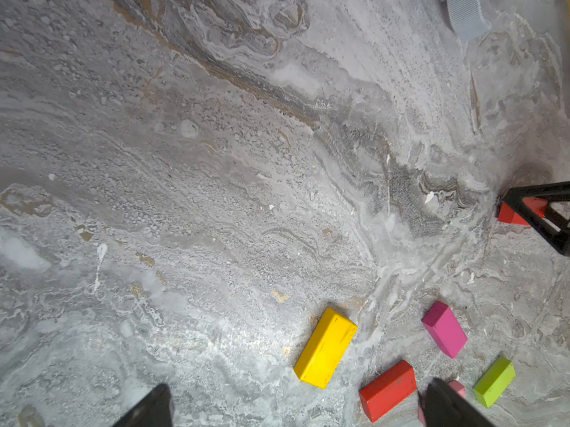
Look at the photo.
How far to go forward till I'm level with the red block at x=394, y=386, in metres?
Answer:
Roughly 0.112 metres
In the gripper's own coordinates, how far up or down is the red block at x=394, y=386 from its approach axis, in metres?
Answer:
Down: 0.151 metres
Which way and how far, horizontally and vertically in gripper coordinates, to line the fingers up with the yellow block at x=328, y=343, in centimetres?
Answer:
Right: 2.4 centimetres, then down: 8.2 centimetres
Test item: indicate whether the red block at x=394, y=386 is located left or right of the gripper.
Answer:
Right
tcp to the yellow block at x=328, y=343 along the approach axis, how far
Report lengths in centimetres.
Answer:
Roughly 9.9 centimetres
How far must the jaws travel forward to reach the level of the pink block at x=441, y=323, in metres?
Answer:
Roughly 0.145 metres
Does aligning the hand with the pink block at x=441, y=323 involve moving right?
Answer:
Yes
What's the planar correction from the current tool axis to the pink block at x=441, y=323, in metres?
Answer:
Right: 0.146 metres, then down: 0.106 metres
